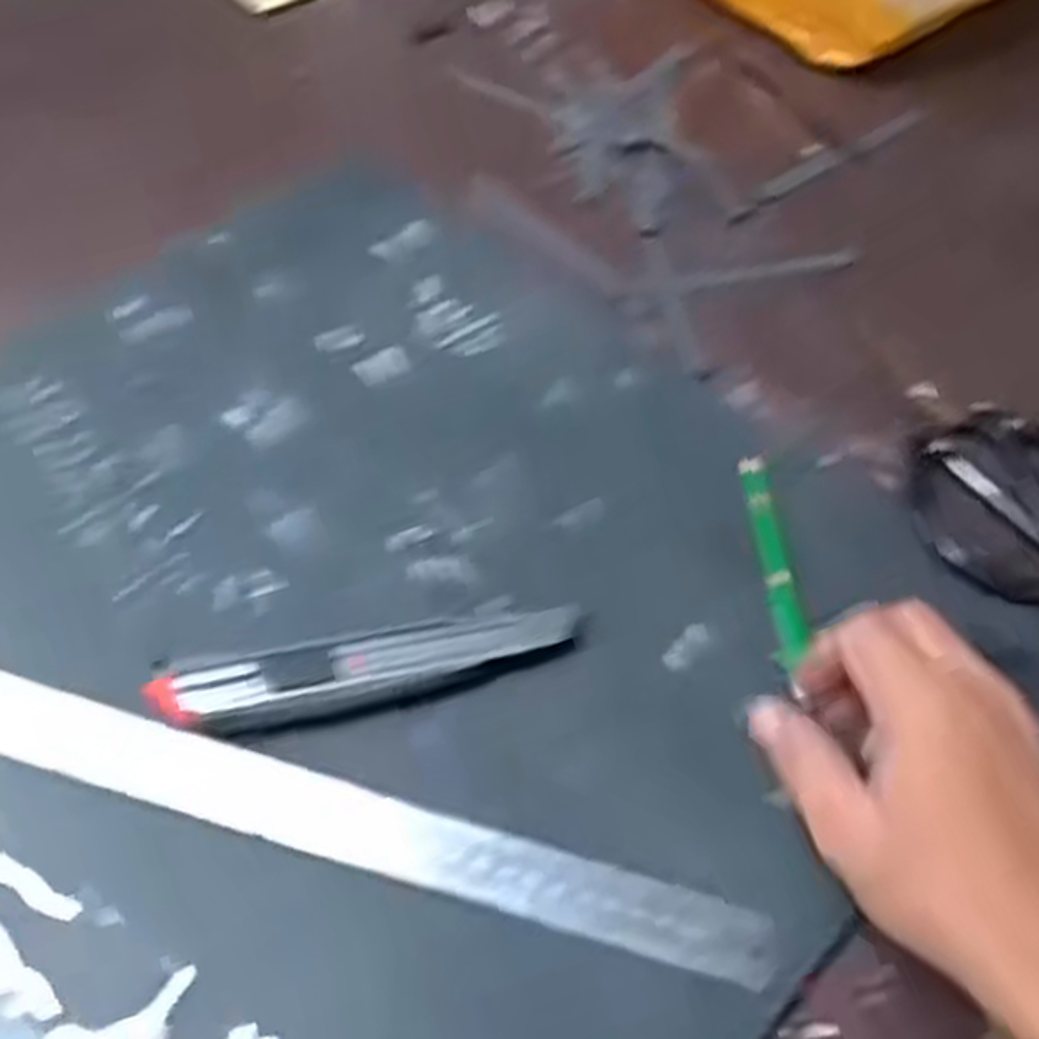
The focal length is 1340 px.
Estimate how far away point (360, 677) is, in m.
0.530
